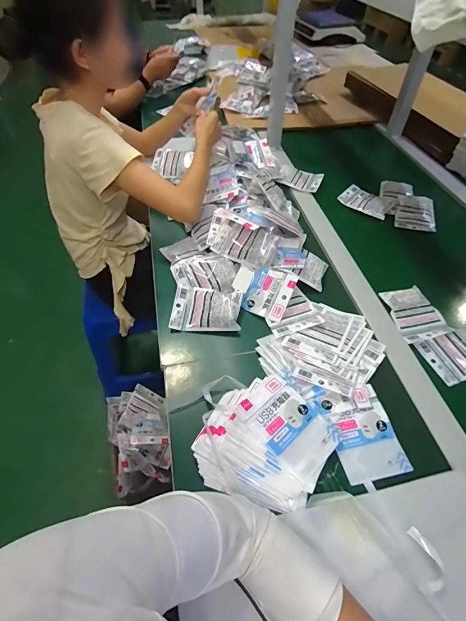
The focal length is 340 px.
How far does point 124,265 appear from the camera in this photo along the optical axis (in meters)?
0.90

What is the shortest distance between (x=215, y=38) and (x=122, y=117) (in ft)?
4.17

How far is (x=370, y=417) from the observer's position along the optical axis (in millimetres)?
530

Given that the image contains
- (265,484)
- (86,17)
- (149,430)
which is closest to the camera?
(265,484)

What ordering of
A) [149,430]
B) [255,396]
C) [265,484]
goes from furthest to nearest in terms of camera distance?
[149,430], [255,396], [265,484]

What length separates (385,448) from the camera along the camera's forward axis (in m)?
0.50

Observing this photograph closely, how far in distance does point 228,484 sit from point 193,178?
588 millimetres

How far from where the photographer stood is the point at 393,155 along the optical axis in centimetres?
117.9

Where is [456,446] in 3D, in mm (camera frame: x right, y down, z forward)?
(330, 201, 495)

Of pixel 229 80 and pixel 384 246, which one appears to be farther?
pixel 229 80

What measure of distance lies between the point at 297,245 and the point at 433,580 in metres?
0.57

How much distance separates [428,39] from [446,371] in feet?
1.68

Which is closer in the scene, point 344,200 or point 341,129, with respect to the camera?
point 344,200

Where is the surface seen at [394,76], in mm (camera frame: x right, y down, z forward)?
(660, -955, 1366)

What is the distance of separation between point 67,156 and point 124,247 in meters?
0.26

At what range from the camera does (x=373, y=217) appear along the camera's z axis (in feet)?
2.89

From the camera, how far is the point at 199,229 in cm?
77.6

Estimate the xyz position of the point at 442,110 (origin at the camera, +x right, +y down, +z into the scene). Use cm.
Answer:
(67.2, -64.1, 107.4)

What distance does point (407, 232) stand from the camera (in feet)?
2.83

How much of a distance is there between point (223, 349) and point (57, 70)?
841 millimetres

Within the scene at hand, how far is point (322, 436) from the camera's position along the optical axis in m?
0.50

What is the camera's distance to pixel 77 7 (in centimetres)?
61.8

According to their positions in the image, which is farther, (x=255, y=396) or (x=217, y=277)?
(x=217, y=277)
